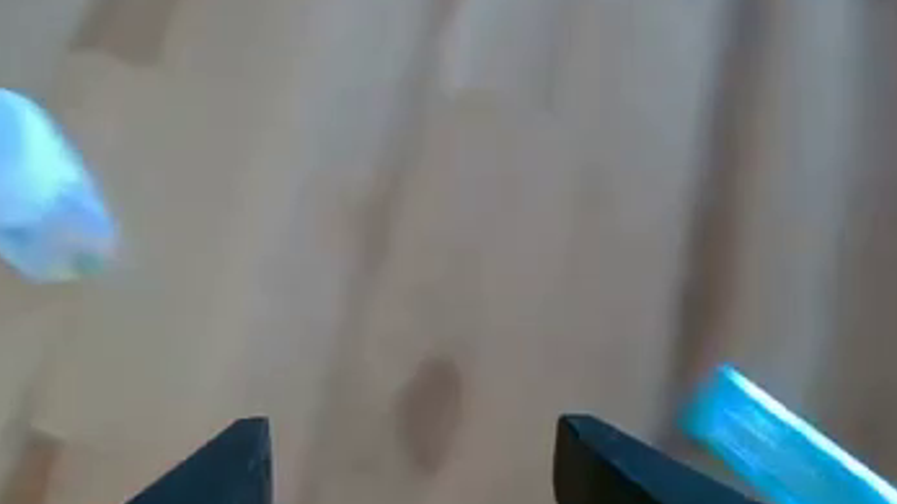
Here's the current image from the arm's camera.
Prompt: For a student exercise: find the displacement, in the gripper frame, from the fingertips to the white cap at 1,158.
Response: Left by 3.7 inches, up by 0.7 inches, forward by 4.2 inches

